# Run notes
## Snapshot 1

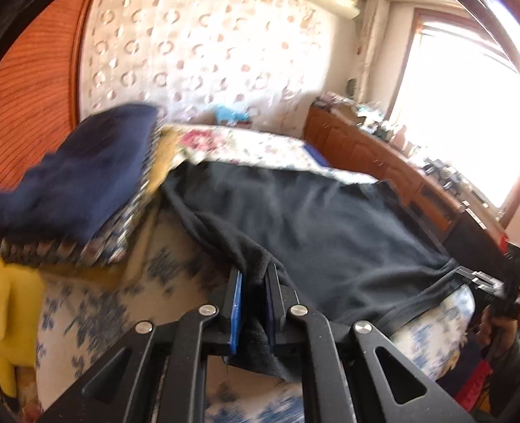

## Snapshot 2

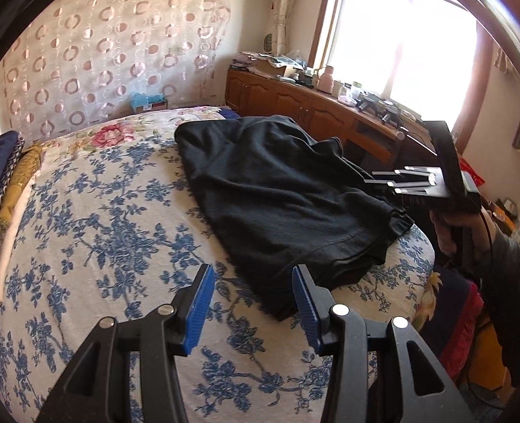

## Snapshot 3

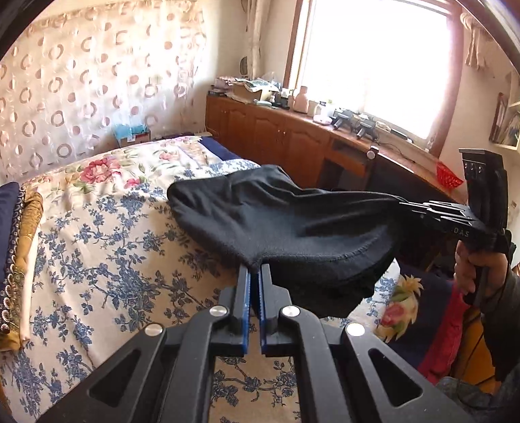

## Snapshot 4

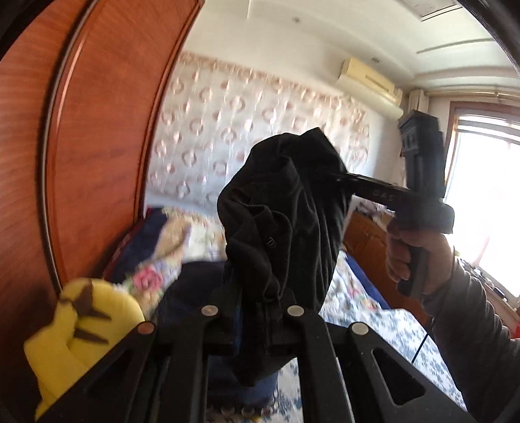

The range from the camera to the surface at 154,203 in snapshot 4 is 7 feet.
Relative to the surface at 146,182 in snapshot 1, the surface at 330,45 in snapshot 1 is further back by 5 feet.
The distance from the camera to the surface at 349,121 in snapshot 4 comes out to 6 feet.
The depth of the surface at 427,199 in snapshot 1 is 3 feet.
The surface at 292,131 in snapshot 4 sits 6 feet from the camera.
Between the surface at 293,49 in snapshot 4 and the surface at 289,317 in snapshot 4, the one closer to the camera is the surface at 289,317 in snapshot 4.
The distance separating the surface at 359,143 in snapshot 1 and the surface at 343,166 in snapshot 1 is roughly 1 foot.
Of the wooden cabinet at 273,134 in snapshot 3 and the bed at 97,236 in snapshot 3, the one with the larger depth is the wooden cabinet.
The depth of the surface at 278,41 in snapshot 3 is 5 feet.
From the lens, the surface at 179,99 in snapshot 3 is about 6 feet away.
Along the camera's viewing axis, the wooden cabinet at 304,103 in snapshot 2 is 4 feet out.
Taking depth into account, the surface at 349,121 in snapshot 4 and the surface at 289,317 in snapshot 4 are 8 feet apart.
